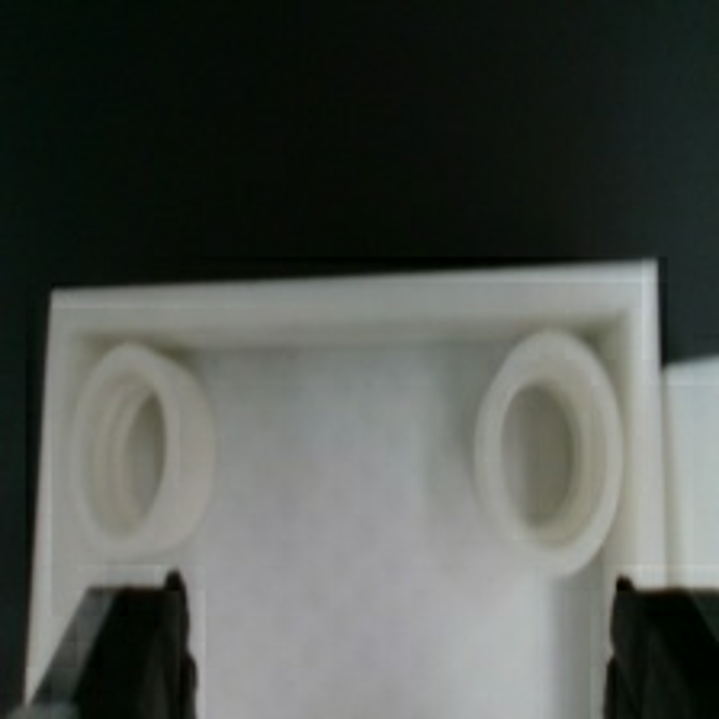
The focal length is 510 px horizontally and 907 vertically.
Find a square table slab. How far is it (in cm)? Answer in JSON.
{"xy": [354, 386], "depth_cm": 16.0}
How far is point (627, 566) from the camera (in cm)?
12.9
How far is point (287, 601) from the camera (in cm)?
15.8
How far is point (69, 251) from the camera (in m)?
0.179
